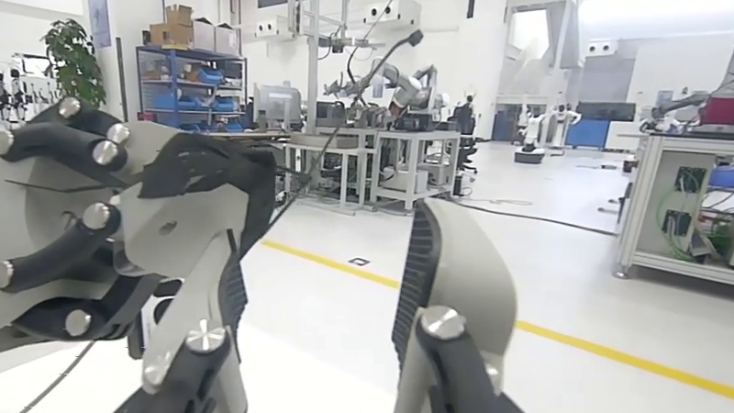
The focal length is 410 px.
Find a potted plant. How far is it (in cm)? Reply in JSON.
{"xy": [70, 48], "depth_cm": 449.0}
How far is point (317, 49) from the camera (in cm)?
413.0
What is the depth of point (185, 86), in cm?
471.9
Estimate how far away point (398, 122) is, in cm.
398.0
